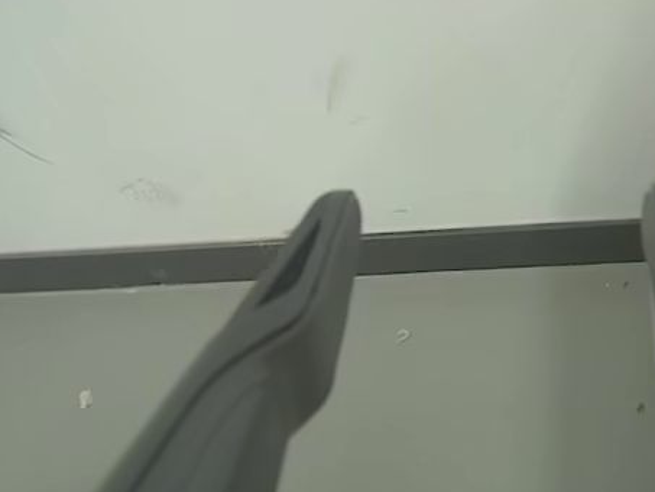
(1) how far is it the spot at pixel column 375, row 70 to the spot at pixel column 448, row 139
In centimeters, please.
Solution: 6.9
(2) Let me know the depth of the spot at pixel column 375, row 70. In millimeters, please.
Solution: 432
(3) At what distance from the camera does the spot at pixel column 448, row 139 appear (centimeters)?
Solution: 46.1
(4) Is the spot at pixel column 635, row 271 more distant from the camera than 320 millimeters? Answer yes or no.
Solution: yes
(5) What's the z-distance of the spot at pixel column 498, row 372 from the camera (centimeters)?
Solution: 49.1
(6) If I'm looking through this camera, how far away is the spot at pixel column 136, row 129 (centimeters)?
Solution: 51.7
